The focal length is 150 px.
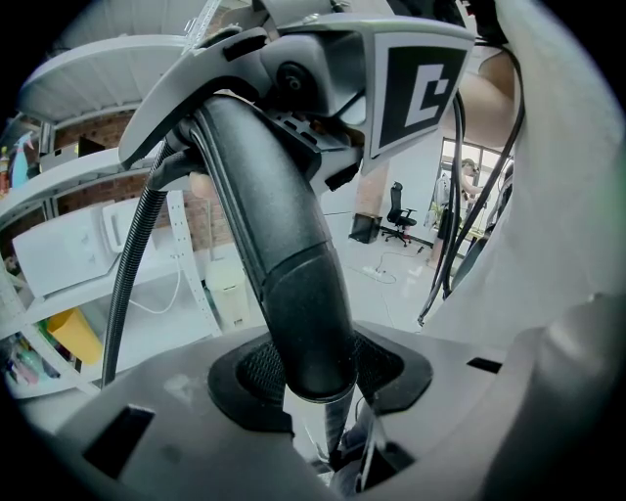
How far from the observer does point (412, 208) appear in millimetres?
3012

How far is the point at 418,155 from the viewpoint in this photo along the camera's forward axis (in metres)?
2.672

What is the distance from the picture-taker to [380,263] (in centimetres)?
189.9

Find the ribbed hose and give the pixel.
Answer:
(125, 283)

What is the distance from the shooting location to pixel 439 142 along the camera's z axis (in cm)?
229.4

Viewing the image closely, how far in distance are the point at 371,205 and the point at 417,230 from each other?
1.212 metres

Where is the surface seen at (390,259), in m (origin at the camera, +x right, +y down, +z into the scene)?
(1.080, 0.148, 2.054)

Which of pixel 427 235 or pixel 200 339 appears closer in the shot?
pixel 200 339

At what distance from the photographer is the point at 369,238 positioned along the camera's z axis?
8.055 feet

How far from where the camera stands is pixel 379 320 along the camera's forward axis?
106.5 cm

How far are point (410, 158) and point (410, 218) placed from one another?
1519 mm

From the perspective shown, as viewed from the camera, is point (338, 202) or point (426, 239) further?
point (426, 239)

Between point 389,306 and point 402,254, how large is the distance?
137.3 centimetres

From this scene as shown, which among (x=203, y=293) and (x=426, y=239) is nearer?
(x=203, y=293)

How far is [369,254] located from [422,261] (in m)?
0.937

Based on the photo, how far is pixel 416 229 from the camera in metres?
3.031

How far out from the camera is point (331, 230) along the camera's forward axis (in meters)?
1.226

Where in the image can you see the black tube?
(294, 294)

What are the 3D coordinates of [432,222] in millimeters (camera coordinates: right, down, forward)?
(2553, -602, 2778)
